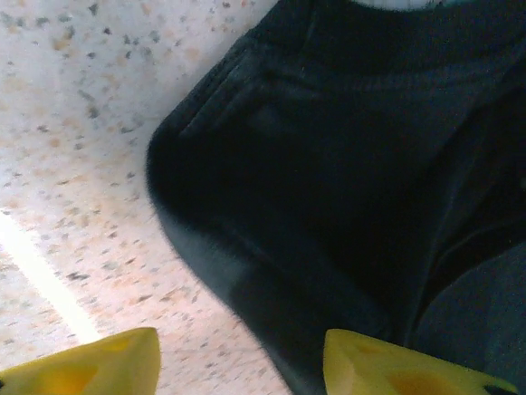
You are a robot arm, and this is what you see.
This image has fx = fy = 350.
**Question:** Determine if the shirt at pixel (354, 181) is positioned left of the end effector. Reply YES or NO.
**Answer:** NO

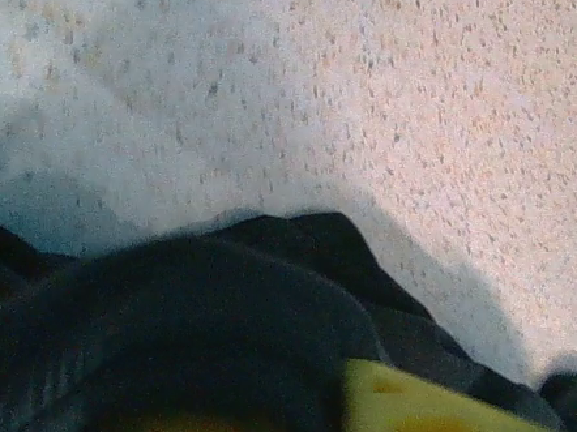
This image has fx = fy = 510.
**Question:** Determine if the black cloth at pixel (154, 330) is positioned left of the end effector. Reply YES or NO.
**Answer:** YES

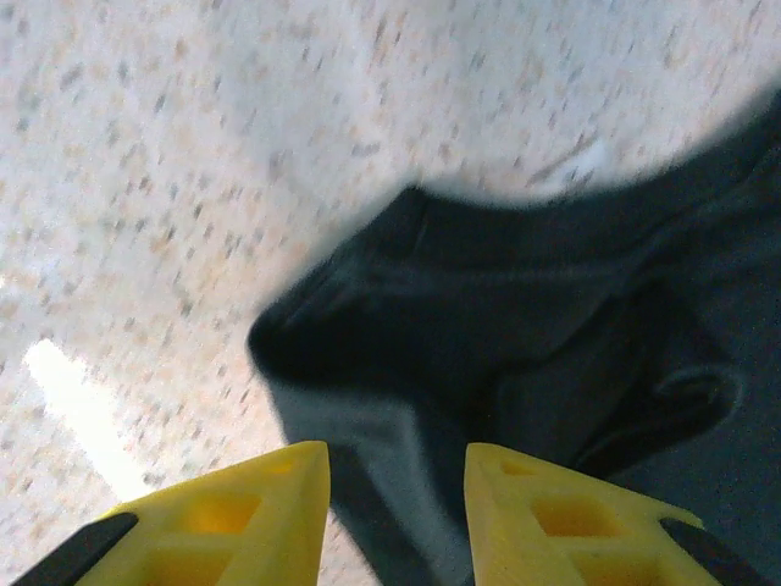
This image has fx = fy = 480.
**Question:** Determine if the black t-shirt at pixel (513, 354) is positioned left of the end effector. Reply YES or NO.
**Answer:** NO

